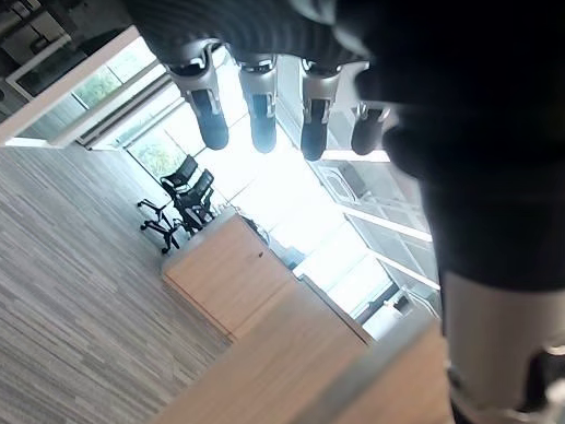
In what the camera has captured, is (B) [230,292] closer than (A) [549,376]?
No

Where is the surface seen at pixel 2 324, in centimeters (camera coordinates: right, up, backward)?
(-81.4, -32.7, -97.4)

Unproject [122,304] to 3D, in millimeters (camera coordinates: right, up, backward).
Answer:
(-729, -425, -1543)

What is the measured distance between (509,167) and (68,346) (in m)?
1.359

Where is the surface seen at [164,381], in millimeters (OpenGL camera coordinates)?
(-476, -688, -1353)

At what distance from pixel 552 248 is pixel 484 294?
14 millimetres

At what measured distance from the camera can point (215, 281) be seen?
2264 millimetres

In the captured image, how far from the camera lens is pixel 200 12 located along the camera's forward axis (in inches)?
2.95

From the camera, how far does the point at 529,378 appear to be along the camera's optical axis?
67mm

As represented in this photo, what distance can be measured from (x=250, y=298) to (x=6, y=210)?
1.433 metres

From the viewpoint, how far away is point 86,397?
3.306ft

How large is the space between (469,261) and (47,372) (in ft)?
4.077

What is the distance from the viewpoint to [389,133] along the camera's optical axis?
6.5cm

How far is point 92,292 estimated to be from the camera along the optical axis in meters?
1.432

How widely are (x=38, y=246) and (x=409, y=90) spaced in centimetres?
168.4

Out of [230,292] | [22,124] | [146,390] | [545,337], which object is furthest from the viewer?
[230,292]

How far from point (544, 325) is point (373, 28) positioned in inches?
2.31

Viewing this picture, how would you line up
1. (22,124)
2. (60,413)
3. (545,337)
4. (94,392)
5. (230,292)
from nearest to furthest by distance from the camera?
(545,337), (60,413), (94,392), (22,124), (230,292)

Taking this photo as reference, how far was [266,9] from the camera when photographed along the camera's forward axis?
0.071 meters

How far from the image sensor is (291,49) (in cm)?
8.2

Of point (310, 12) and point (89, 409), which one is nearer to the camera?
point (310, 12)

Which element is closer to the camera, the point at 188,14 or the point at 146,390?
the point at 188,14

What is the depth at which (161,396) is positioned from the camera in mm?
1277
